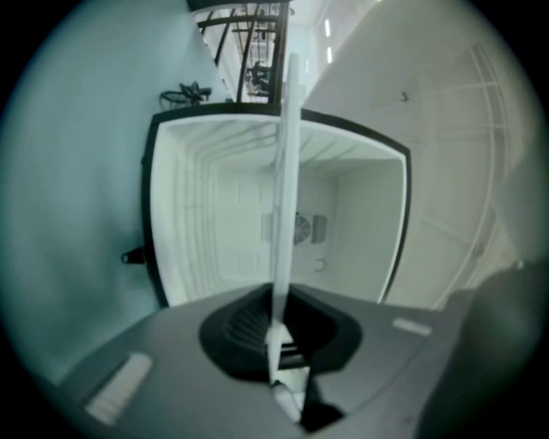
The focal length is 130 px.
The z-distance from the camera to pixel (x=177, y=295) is 17 centimeters.
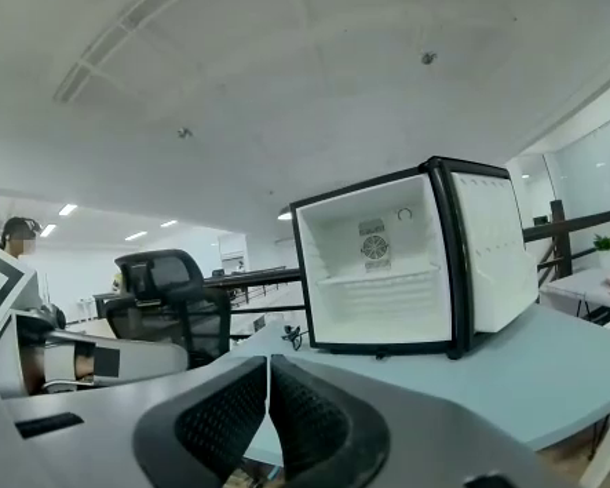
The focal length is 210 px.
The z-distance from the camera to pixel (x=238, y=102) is 253 centimeters.
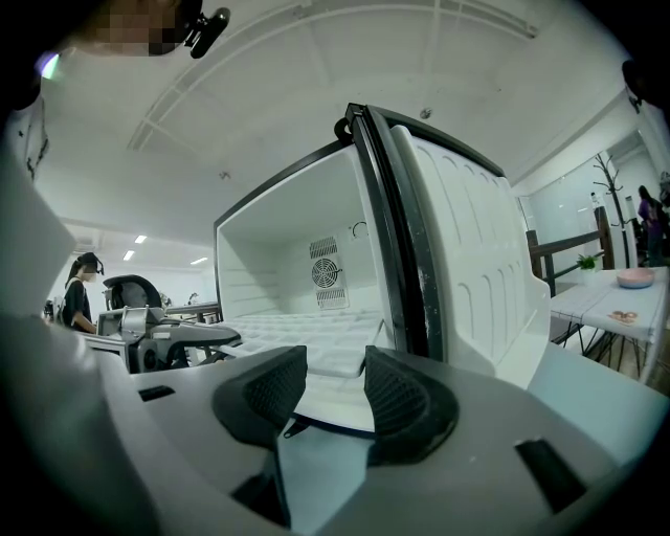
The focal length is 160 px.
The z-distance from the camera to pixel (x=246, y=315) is 36 centimeters.
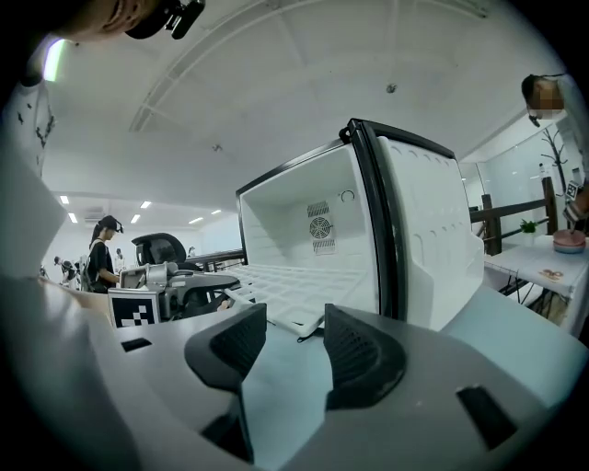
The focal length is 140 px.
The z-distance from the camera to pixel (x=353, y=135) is 21 centimeters.
